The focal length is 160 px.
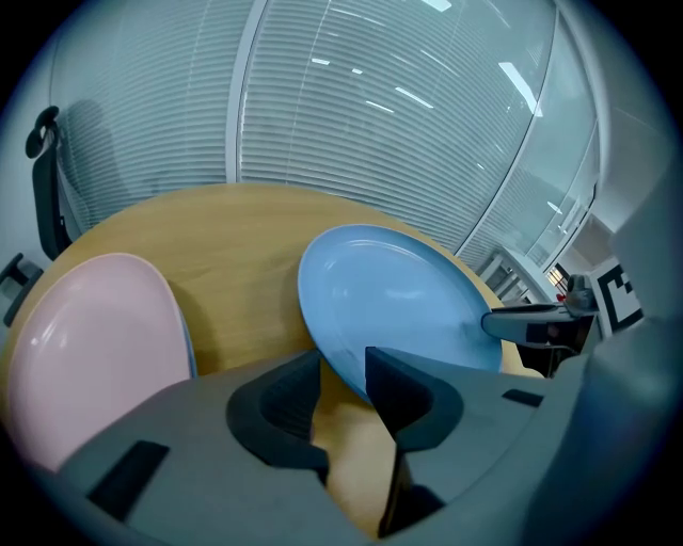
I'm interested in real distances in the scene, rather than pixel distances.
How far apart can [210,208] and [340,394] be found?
37.1 cm

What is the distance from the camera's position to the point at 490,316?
15.4 centimetres

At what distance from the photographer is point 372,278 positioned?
0.171m

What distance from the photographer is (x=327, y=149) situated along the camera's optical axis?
0.425m

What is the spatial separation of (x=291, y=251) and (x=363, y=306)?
0.132 metres

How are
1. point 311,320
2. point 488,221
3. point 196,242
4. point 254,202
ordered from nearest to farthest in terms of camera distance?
point 311,320 → point 196,242 → point 254,202 → point 488,221

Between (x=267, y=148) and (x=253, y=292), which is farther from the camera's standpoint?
(x=267, y=148)

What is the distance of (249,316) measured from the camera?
0.454ft

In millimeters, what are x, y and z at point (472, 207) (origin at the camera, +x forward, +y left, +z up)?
(635, -629, 318)

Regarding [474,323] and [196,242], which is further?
[196,242]

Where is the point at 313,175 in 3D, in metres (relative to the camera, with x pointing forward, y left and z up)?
(0.473, 0.098, 0.315)

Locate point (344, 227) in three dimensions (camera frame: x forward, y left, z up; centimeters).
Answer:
(18.1, -0.1, 5.1)

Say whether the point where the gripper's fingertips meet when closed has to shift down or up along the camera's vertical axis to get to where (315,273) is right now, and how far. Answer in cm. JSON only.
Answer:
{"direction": "up", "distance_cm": 5.2}

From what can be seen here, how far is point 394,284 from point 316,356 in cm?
12.1

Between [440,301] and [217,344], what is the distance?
0.235 metres

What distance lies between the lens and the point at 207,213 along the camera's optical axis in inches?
9.33

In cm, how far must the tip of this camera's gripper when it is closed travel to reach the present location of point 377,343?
3.3

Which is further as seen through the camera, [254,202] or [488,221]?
[488,221]

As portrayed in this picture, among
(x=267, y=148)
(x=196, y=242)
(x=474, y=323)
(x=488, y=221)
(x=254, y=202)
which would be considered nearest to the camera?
(x=474, y=323)

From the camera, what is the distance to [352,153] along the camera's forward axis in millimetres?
441

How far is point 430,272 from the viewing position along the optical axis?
0.203 meters

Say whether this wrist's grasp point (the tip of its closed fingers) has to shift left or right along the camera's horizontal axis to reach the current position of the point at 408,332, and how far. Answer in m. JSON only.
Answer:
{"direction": "right", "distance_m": 0.055}

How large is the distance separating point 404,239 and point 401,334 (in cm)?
13.1

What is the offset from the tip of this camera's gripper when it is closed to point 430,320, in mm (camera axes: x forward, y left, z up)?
(46, -85, 2)

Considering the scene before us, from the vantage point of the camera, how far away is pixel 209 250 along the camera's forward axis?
18.1 cm

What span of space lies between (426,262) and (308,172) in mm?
458

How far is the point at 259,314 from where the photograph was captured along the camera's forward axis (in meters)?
0.144
